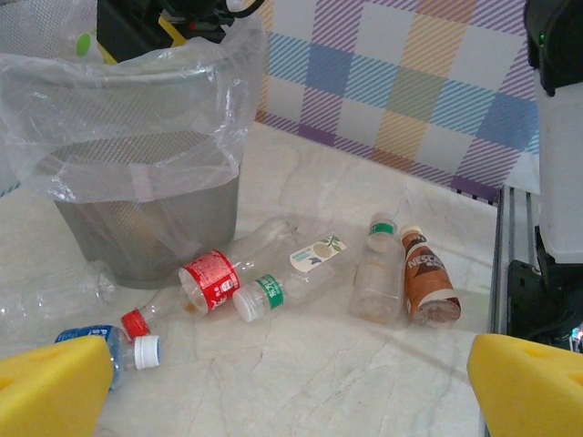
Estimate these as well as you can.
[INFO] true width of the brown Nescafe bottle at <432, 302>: 54 mm
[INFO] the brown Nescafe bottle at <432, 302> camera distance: 411 mm
